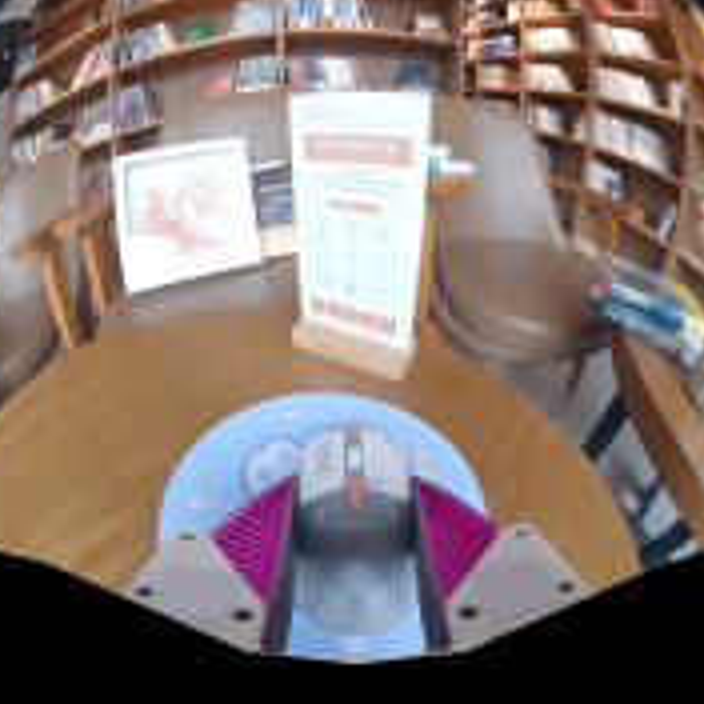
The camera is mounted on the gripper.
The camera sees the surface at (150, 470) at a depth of 20.7 cm.
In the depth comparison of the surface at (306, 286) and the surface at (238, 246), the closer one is the surface at (306, 286).
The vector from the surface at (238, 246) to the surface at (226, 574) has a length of 66.1 cm.
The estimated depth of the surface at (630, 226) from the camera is 163.9 cm.
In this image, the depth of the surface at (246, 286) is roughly 59.7 cm.
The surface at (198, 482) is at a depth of 20.2 cm.
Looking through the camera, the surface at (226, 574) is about 7.8 cm away.
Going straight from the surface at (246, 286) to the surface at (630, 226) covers 239.1 cm.
